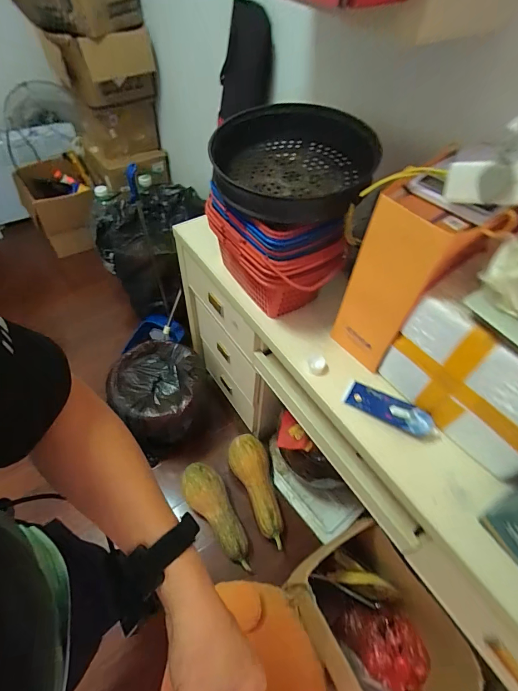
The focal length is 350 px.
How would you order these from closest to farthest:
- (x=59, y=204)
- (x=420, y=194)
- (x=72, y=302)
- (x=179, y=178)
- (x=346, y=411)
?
(x=420, y=194), (x=346, y=411), (x=59, y=204), (x=72, y=302), (x=179, y=178)

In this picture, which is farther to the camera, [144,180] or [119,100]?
[144,180]

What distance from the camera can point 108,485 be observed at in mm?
304

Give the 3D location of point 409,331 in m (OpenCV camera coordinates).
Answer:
(0.258, -0.023, 0.613)

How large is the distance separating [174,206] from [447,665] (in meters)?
1.703

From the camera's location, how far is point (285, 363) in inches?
30.61

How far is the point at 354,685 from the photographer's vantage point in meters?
0.752

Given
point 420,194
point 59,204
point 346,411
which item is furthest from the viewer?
point 59,204

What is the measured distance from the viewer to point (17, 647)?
0.323 metres

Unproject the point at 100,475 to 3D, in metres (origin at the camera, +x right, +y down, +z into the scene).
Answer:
(-0.139, 0.115, 0.307)

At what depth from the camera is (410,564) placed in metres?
0.690

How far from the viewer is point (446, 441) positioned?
64.5cm

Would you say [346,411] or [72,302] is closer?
[346,411]

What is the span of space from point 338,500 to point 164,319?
1.002 meters

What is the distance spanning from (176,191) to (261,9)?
2.258ft

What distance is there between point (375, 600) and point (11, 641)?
3.286 feet

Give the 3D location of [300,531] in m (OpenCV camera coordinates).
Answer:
(0.141, 0.633, 1.202)

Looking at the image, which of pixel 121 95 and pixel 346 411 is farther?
pixel 121 95

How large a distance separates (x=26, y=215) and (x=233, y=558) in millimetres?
1901

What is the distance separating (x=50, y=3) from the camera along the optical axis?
1.049 meters

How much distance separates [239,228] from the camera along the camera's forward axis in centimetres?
69.6

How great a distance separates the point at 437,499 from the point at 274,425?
73.0 cm

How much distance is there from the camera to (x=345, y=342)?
76.2 cm
